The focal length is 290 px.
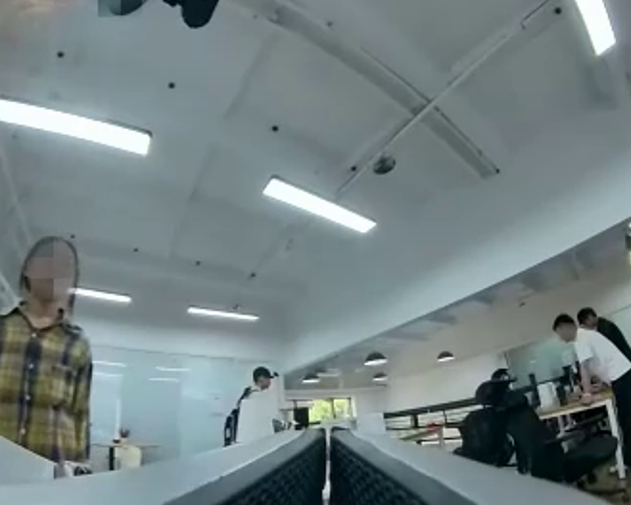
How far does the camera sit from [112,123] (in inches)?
64.86

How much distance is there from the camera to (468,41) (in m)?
1.91

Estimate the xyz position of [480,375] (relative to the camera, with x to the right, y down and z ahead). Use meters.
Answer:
(3.092, 2.254, 4.645)

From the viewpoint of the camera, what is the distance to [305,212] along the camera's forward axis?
3852 mm

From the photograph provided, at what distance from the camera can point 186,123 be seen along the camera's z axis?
258.4 cm

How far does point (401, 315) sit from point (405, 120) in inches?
94.72

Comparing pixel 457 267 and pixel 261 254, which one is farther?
pixel 261 254

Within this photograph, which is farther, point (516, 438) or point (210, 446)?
point (210, 446)

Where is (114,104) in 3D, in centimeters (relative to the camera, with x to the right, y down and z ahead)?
(-183.2, -138.2, 226.7)

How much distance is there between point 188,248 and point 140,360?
2213mm

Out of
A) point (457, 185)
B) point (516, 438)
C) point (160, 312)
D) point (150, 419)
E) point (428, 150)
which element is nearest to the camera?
point (516, 438)

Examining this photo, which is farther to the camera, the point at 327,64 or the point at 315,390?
the point at 315,390

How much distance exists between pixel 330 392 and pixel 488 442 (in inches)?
174.00

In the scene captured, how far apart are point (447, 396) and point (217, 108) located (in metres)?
5.83

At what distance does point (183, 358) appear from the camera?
4.86 m

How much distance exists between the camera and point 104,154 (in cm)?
270.6

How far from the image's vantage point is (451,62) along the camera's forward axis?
208.2 cm

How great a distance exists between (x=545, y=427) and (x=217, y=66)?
388.0 cm

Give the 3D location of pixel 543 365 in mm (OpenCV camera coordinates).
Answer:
(4999, 2375, 4989)

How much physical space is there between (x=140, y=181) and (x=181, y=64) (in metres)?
1.54

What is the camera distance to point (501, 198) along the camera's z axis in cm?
292.6

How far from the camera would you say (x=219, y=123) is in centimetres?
263.1

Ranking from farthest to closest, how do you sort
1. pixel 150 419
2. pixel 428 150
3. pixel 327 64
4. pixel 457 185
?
1. pixel 150 419
2. pixel 457 185
3. pixel 428 150
4. pixel 327 64
